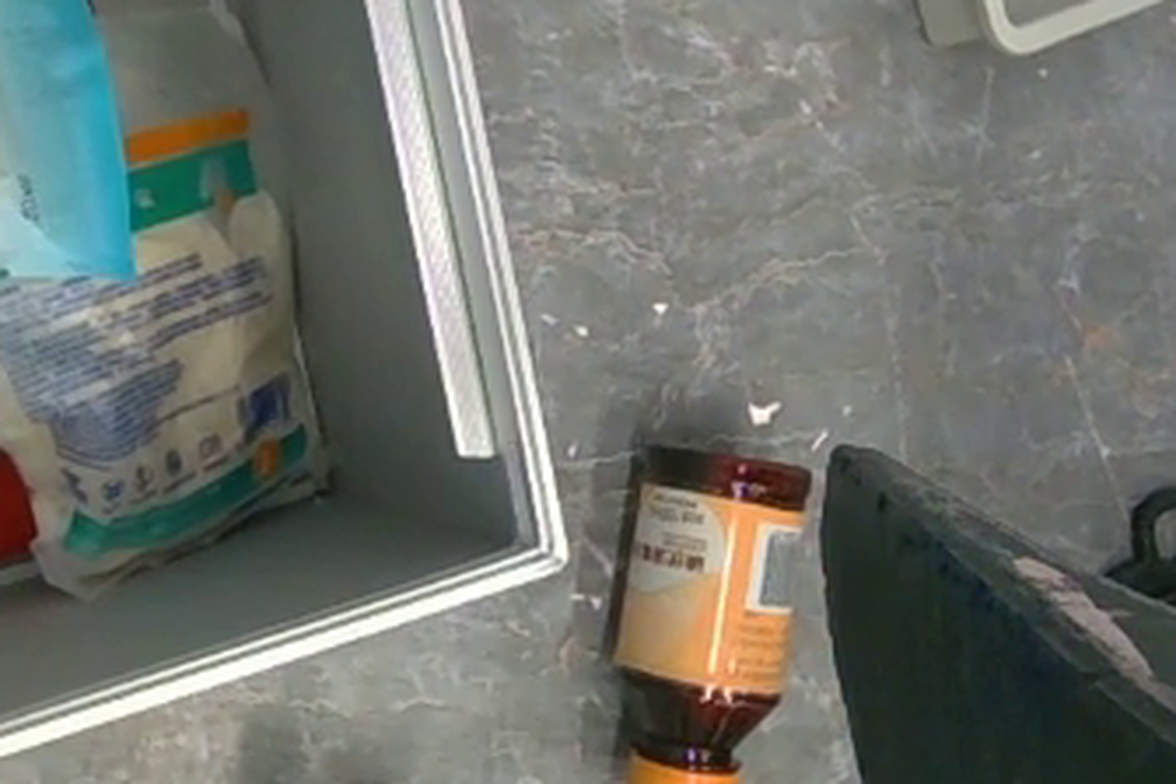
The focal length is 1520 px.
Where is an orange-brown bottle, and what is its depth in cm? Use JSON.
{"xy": [712, 558], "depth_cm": 38.8}
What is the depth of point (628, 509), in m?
0.42
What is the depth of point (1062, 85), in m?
0.49
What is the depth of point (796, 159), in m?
0.45
